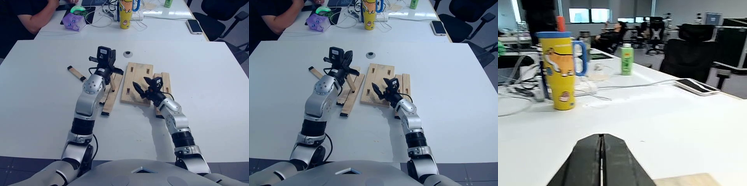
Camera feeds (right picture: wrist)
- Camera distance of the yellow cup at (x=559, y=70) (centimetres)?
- 50.6 cm.
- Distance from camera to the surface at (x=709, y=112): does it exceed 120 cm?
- No.
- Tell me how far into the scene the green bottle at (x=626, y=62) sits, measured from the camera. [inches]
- 37.4 in.
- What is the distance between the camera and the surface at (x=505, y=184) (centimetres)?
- 25.7 cm.
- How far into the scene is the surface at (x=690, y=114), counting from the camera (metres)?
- 0.539 m.
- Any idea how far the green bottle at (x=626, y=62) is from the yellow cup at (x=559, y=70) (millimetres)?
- 488 mm.
